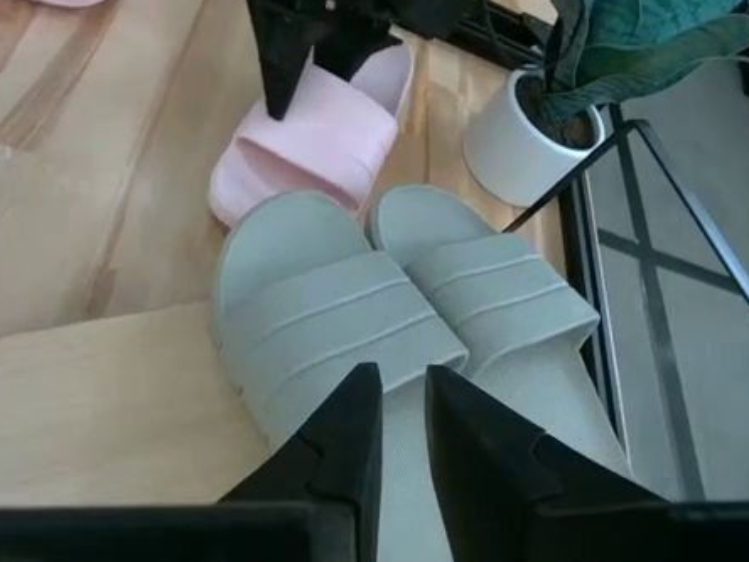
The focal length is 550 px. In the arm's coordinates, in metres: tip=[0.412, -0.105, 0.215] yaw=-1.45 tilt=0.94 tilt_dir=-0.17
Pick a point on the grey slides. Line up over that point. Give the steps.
Grey slides: at (333, 314)
Spot straight below the gripper: (227, 523)
Gap right in the image ~ 0.022 m
Gap up in the image ~ 0.079 m
Image right, in the arm's axes = (cos(yaw), sin(yaw)) = (cos(-1.45), sin(-1.45)) = (0.121, -0.993)
Image up, in the arm's axes = (-sin(yaw), cos(yaw)) = (0.993, 0.121)
Move = gap right * image right + gap up * image up = 0.022 * (0.121, -0.993) + 0.079 * (0.993, 0.121) = (0.081, -0.012) m
Target = tip + move = (0.412, -0.105) + (0.081, -0.012) = (0.493, -0.117) m
Length of the move = sqrt(0.081**2 + (-0.012)**2) = 0.082 m
Lined up before moving (within 0.02 m)? 0.082 >= 0.02, so no
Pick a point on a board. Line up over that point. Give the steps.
Board: at (29, 389)
Spot straight below the gripper: (227, 523)
Gap right in the image ~ -0.100 m
Gap up in the image ~ 0.044 m
Image right, in the arm's axes = (cos(yaw), sin(yaw)) = (cos(-1.45), sin(-1.45)) = (0.121, -0.993)
Image up, in the arm's axes = (-sin(yaw), cos(yaw)) = (0.993, 0.121)
Move = gap right * image right + gap up * image up = -0.100 * (0.121, -0.993) + 0.044 * (0.993, 0.121) = (0.032, 0.105) m
Target = tip + move = (0.412, -0.105) + (0.032, 0.105) = (0.444, 0.000) m
Length of the move = sqrt(0.032**2 + 0.105**2) = 0.110 m
Lined up before moving (within 0.02 m)? 0.110 >= 0.02, so no
